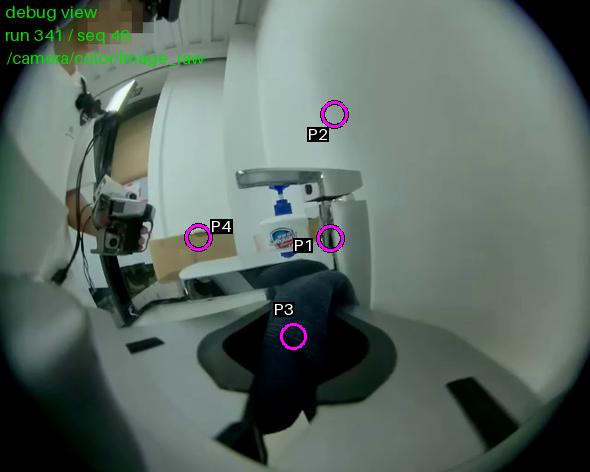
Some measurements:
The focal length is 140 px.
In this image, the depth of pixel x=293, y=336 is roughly 6 cm.
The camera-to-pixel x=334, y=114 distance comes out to 17 cm.
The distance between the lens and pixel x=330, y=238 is 10 cm.
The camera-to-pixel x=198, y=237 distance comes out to 80 cm.
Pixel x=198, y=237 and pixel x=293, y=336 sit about 98 cm from each other.
